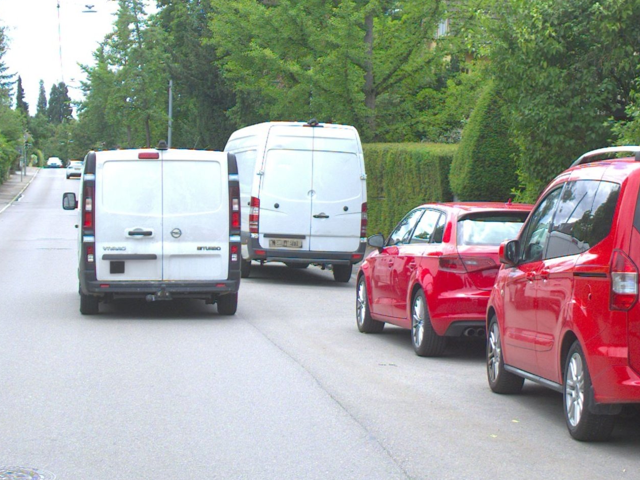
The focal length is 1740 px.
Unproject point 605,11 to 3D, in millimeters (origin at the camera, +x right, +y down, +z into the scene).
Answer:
(4054, -3228, 24773)

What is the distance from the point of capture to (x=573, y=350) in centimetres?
1076

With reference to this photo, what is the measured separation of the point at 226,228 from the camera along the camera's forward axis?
19279 mm

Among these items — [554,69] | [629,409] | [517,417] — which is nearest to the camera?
[629,409]

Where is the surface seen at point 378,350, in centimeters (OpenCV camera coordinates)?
(54, 102, 1625)

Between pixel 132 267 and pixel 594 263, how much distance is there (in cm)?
958

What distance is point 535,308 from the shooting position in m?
11.8

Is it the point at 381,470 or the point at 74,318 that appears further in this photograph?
the point at 74,318

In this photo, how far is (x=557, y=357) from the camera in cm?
1111

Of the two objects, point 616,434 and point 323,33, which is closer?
point 616,434

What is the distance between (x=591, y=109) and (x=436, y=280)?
9844 mm

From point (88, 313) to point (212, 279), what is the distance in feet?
5.48

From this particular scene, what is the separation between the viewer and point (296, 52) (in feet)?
150

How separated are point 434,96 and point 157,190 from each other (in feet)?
104

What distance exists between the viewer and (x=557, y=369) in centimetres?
1116

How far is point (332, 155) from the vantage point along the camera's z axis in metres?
28.0

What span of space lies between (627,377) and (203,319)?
1005cm

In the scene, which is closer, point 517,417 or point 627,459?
point 627,459

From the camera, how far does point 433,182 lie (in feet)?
114

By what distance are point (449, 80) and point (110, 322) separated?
30.8 m

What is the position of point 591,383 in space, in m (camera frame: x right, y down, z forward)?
(1.61, 0.84, 10.36)

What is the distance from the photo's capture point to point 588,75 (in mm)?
25610

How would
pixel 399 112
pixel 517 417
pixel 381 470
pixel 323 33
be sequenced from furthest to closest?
pixel 399 112, pixel 323 33, pixel 517 417, pixel 381 470
